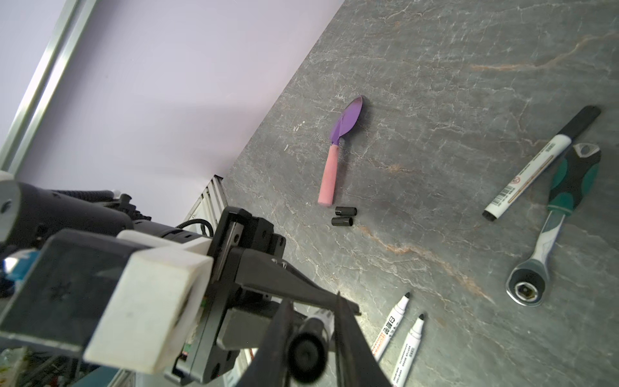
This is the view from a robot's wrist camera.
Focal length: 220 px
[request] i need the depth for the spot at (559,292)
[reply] 8 in
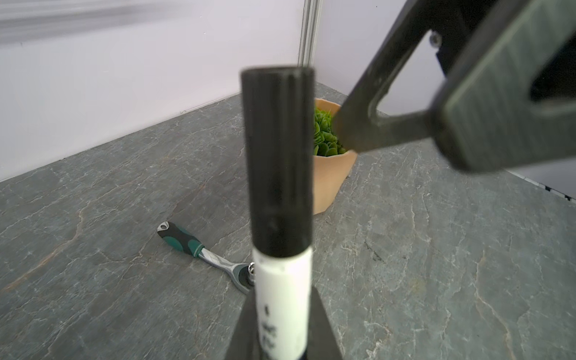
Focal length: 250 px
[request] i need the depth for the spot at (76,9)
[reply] 14 in
